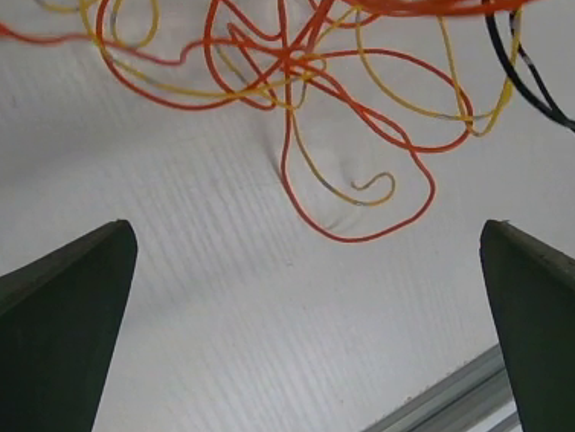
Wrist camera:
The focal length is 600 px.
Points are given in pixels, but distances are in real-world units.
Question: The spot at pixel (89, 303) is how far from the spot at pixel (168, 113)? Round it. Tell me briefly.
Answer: Looks like 11 centimeters.

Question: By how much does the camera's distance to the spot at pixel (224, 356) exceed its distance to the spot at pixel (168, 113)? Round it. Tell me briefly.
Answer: My estimate is 4 centimeters.

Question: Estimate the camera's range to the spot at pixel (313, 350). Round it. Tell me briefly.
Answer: The spot at pixel (313, 350) sits about 28 centimeters away.

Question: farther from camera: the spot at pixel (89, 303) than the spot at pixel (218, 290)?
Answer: No.

